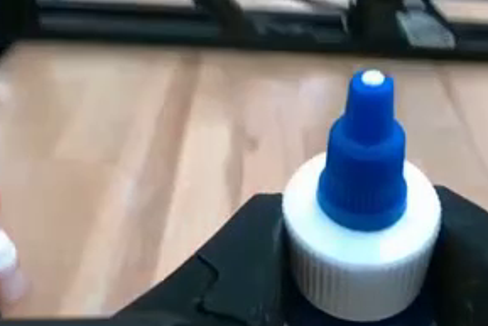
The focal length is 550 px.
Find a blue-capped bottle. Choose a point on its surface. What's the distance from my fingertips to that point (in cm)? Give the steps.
Where the fingertips would meet: at (354, 209), depth ~ 10.9 cm
Blue-capped bottle: at (360, 196), depth ~ 8.4 cm
Forward = object depth - fingertip depth = 8.4 - 10.9 = -2.5 cm
Right of the fingertips ~ -0.2 cm
Down from the fingertips ~ -0.6 cm
Straight-line distance = sqrt(forward**2 + right**2 + down**2) = sqrt((-2.5)**2 + (-0.2)**2 + (-0.6)**2) = 2.6 cm
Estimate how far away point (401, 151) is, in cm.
8.3
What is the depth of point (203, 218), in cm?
36.1
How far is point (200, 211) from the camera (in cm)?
36.5
